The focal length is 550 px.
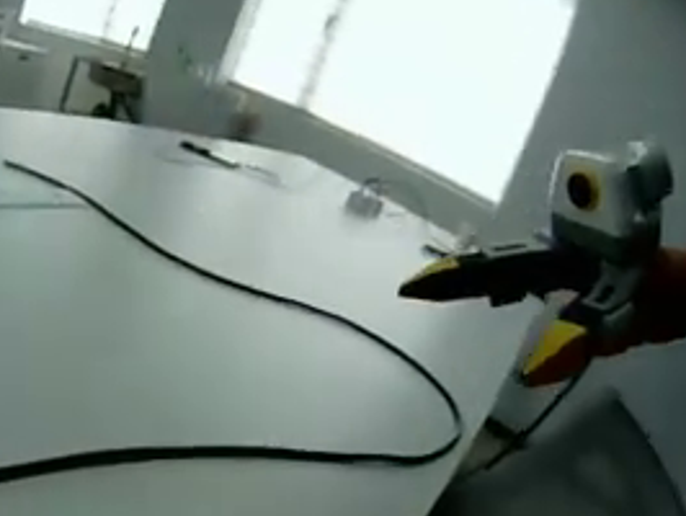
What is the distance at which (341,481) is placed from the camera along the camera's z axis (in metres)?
0.396

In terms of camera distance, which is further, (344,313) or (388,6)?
(388,6)

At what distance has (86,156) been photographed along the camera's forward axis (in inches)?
37.38

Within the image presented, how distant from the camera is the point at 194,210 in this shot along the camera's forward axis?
2.950 feet

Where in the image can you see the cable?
(145,455)

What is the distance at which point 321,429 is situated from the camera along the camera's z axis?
45.0 centimetres

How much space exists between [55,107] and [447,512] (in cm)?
369.3

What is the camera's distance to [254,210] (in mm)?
1077

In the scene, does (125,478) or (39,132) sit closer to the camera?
(125,478)

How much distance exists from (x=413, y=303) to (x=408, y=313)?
67 mm

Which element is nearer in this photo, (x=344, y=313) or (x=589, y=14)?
(x=344, y=313)

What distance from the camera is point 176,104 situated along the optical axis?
1.862 meters

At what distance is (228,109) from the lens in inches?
83.81

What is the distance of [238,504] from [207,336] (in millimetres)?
218

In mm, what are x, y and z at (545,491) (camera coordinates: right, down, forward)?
(162, 166, 367)

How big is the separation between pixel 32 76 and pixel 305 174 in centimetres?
250.2

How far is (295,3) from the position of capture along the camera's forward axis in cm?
302.8

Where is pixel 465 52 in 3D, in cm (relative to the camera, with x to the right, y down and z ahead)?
(66.0, -102.8, 259.4)
